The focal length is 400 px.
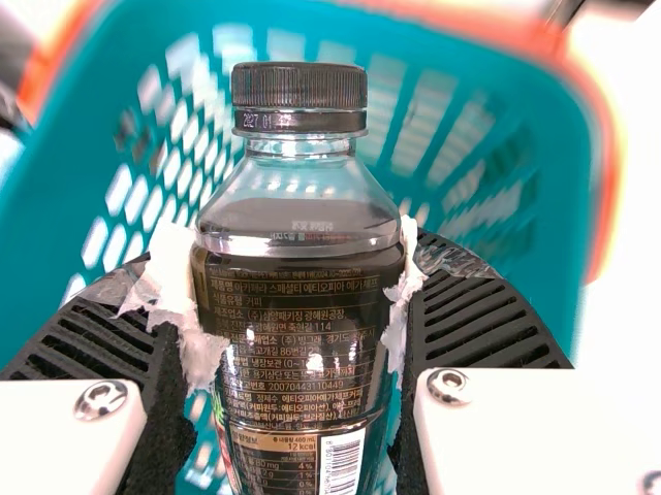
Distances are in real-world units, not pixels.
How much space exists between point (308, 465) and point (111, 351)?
57mm

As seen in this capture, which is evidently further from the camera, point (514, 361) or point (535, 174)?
point (535, 174)

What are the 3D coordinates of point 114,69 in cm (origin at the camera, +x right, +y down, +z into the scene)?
(-11.3, -8.9, 20.7)

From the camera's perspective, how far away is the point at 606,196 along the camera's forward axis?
180 millimetres

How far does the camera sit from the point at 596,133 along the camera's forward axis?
18.9 centimetres

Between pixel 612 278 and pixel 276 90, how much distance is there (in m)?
0.223

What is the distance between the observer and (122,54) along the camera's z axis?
0.208 m

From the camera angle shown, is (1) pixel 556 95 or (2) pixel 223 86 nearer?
(1) pixel 556 95

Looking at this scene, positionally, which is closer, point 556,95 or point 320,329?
point 320,329

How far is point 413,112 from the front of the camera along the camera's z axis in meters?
0.272

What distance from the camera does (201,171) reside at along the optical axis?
30.0 cm

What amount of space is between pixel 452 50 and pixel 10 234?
0.233m

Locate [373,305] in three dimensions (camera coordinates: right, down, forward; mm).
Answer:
(10, 16, 97)

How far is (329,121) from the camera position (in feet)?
0.321

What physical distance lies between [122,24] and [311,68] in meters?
0.164

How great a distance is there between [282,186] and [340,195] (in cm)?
1.5

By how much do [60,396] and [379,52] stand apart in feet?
0.735

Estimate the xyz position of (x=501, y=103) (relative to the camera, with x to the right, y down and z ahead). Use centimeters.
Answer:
(10.0, -8.0, 23.4)

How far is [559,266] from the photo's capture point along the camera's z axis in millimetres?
183

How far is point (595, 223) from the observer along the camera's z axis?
17.5 cm

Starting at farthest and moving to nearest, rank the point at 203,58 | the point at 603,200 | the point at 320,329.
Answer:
the point at 203,58, the point at 603,200, the point at 320,329

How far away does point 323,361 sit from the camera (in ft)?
0.316

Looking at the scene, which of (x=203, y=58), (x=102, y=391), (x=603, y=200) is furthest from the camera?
(x=203, y=58)
